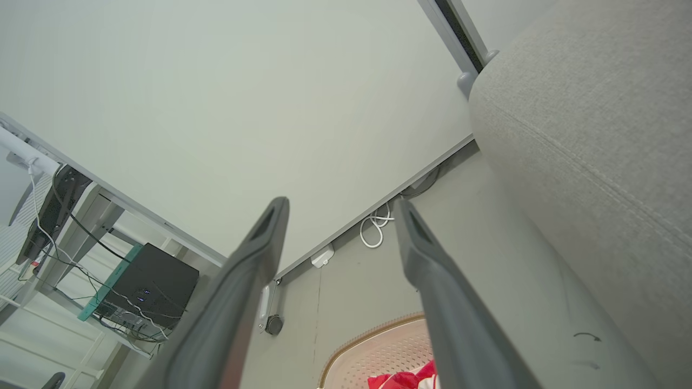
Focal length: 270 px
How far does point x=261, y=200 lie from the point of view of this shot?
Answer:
The depth is 84 centimeters.
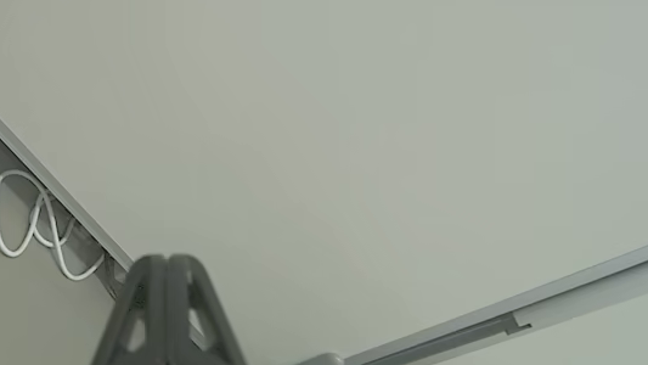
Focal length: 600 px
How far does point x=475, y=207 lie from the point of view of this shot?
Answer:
The depth is 82 centimeters.
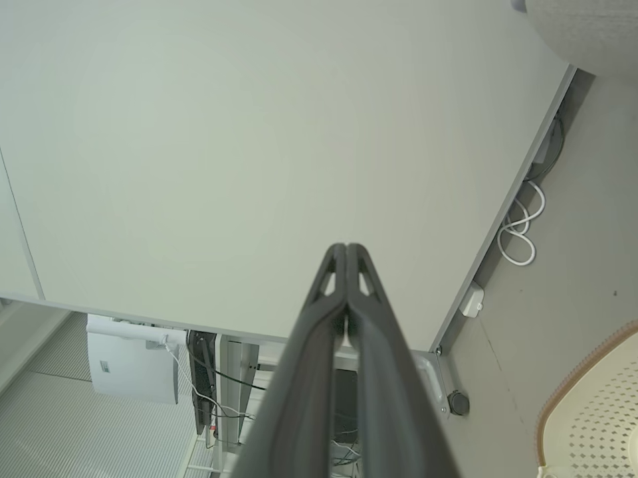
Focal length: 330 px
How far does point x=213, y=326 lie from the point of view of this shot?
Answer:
The depth is 101 centimeters.
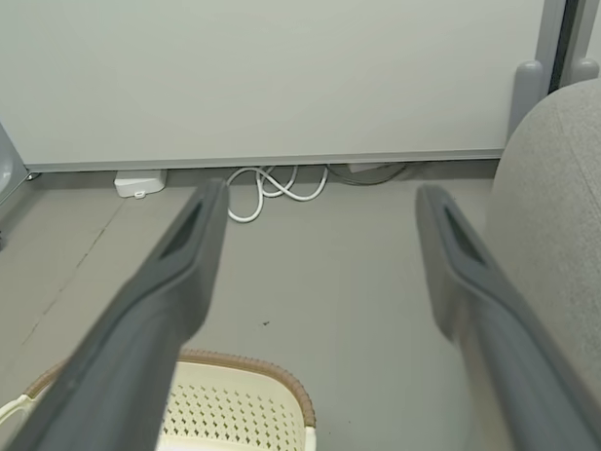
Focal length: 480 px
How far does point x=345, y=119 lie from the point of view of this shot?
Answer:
The depth is 79 centimeters.
